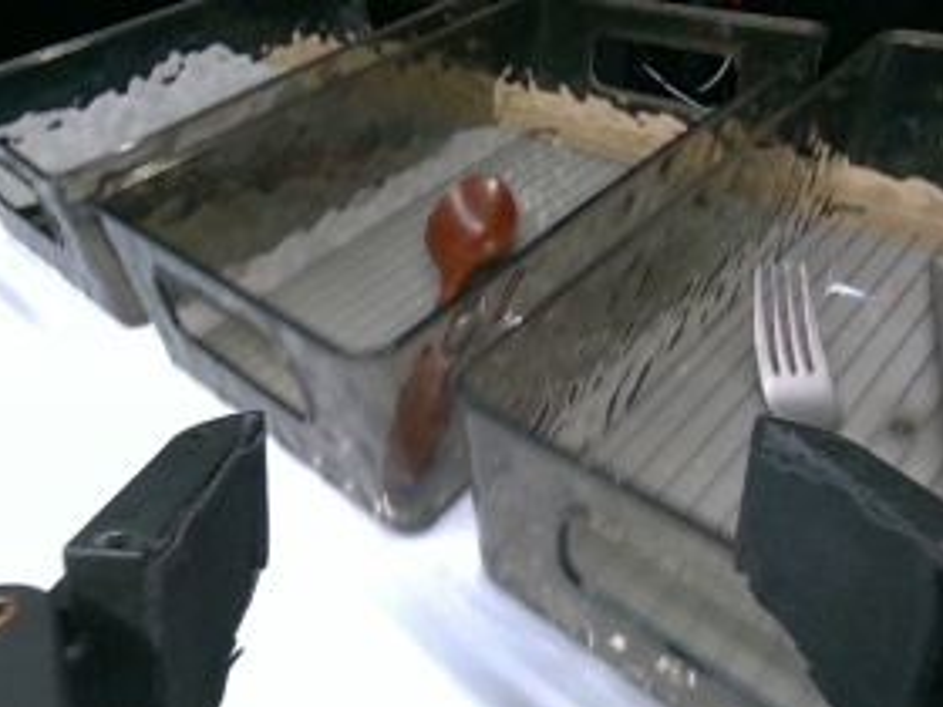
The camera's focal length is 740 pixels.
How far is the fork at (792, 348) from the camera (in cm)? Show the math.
Real size ≈ 2.5 cm
Endpoints: (754, 357), (820, 342)
Size in pixels = √((820 - 754)² + (357 - 342)²) = 68 px
Distance = focal length × real size / size in pixels = 740 × 2.5 / 68 = 27.2 cm
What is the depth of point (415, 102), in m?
0.357
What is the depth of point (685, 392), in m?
0.259
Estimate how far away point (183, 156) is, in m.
0.289
